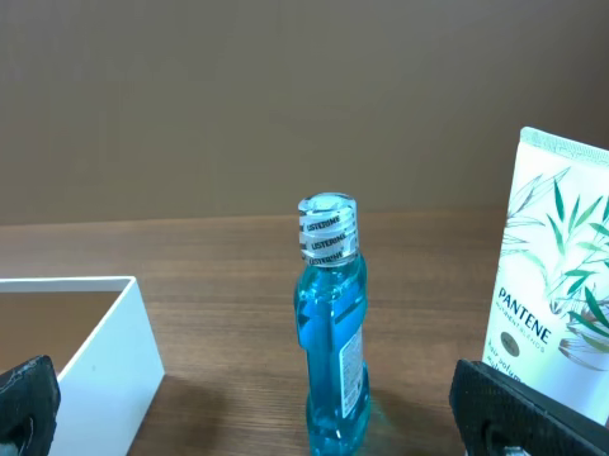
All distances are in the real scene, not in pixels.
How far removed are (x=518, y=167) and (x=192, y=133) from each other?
0.485 m

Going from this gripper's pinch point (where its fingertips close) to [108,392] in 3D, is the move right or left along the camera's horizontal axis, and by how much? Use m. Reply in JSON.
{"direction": "left", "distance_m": 0.118}

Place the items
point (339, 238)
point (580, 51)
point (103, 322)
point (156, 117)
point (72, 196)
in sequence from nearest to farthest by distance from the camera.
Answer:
point (339, 238)
point (103, 322)
point (580, 51)
point (156, 117)
point (72, 196)

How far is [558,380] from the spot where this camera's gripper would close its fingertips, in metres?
0.130

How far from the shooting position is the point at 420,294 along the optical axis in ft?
1.404

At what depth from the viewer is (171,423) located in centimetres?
30.3

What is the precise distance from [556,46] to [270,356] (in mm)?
467

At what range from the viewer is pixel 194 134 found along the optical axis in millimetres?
583

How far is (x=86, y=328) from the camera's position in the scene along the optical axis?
0.326m

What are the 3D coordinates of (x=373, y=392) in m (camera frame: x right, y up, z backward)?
(0.052, -0.126, -0.322)

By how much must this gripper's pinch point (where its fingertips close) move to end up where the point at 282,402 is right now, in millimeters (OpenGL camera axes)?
(-8, -100, -223)

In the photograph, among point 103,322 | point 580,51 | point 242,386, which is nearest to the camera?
point 103,322

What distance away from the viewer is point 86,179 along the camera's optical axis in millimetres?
635

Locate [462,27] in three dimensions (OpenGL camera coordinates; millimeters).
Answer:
(180, 232, -490)

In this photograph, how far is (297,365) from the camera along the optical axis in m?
0.351

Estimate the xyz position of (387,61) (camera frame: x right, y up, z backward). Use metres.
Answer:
(0.100, 0.205, -0.514)

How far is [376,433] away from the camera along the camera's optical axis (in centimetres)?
28.9

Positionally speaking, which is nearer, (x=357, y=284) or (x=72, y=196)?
(x=357, y=284)

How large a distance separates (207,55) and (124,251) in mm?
294

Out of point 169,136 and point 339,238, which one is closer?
point 339,238

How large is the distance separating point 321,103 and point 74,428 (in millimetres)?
455

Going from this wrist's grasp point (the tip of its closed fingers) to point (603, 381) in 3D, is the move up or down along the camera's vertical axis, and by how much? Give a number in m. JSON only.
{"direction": "down", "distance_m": 0.021}

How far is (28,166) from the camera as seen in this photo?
0.635 metres

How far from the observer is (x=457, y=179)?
1.894ft

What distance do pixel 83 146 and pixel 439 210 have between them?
0.543 m

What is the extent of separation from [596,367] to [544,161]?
78mm
